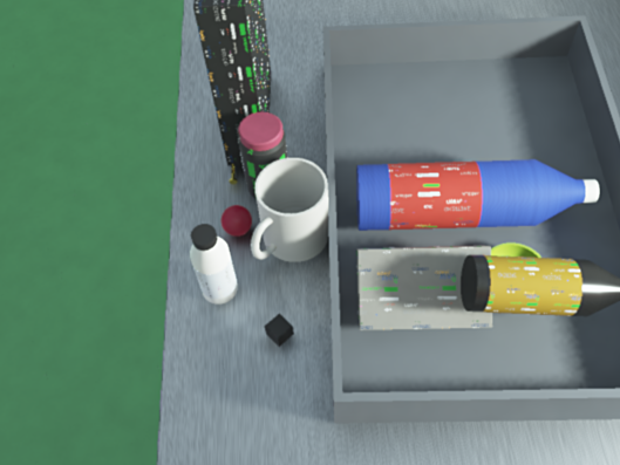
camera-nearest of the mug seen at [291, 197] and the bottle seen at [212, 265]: The bottle.
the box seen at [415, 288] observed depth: 83.9 cm.
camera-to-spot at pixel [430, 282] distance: 83.9 cm.
